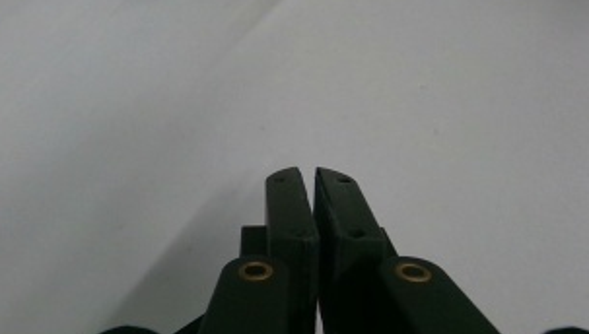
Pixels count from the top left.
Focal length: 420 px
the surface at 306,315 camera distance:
7.3 centimetres
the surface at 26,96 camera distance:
14.1 centimetres
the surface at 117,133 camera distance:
14.2 centimetres
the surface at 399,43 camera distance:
19.2 centimetres
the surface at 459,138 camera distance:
17.4 centimetres
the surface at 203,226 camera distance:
13.4 centimetres
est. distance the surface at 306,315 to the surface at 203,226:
6.9 centimetres
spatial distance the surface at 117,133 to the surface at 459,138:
13.1 centimetres
